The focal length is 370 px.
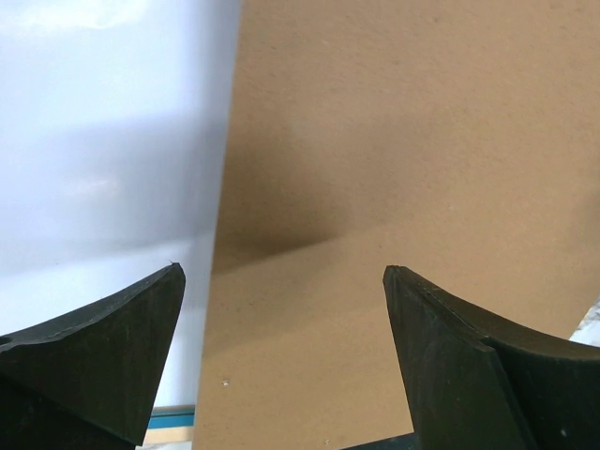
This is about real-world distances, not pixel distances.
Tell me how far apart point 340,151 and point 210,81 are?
0.199ft

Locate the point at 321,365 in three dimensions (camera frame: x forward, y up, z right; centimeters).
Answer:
(22.1, -8.2, 1.1)

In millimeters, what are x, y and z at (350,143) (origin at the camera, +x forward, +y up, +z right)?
(156, 36, 20)

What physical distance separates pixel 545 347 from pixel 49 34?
17.3 cm

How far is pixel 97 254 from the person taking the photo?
0.172 metres

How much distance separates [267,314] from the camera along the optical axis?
0.616 ft

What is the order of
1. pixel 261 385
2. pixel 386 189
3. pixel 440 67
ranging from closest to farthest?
pixel 440 67, pixel 386 189, pixel 261 385

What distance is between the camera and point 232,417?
220mm

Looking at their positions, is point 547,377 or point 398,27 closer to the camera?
point 547,377

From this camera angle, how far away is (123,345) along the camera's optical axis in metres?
0.097

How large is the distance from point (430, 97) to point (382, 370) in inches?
6.80

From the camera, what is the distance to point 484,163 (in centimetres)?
18.7

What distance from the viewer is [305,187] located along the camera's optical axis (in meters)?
0.160

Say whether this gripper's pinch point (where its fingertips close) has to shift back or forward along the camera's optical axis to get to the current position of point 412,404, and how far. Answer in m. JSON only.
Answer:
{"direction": "back", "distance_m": 0.032}

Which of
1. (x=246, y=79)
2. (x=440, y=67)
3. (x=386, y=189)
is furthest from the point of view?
(x=386, y=189)

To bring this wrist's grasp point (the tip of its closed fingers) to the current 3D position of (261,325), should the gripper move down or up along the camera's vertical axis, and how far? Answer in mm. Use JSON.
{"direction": "down", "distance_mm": 31}

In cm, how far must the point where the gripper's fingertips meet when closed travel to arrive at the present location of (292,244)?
2.6

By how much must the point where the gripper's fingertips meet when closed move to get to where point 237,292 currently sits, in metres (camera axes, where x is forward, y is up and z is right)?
(0.026, -0.011, -0.024)

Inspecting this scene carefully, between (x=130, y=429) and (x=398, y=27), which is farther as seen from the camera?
(x=398, y=27)

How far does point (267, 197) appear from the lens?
156 mm

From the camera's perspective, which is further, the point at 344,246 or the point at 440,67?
the point at 344,246

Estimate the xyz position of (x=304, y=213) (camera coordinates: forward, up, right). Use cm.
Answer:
(16.6, 0.7, 0.1)

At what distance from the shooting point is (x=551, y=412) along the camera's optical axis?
5.6 centimetres

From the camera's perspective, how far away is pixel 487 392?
0.071 meters

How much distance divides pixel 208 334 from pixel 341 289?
0.072 m

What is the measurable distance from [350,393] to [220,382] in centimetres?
9.1

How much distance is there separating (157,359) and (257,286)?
65 millimetres
